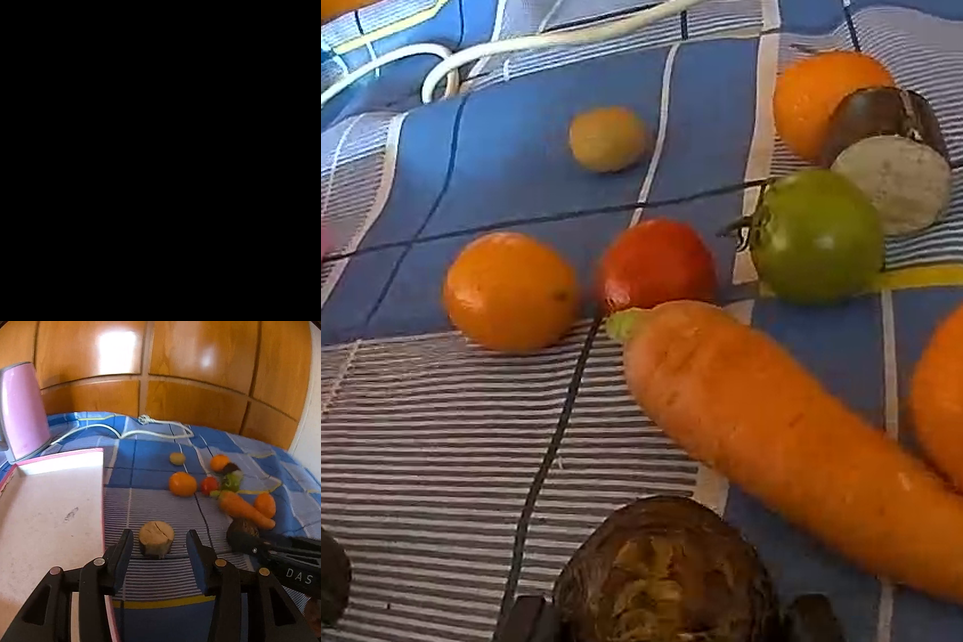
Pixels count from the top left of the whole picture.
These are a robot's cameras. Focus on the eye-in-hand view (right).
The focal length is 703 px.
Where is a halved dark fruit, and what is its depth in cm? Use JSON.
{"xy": [897, 168], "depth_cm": 15.8}
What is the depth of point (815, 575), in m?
0.131
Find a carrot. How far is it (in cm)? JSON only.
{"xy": [834, 452], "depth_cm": 12.2}
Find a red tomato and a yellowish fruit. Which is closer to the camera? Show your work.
Red tomato: at (658, 264), depth ≈ 17.0 cm
Yellowish fruit: at (608, 139), depth ≈ 22.9 cm
Compare the depths: 17.0 < 22.9
Answer: red tomato
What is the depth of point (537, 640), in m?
0.104
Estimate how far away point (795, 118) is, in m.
0.192
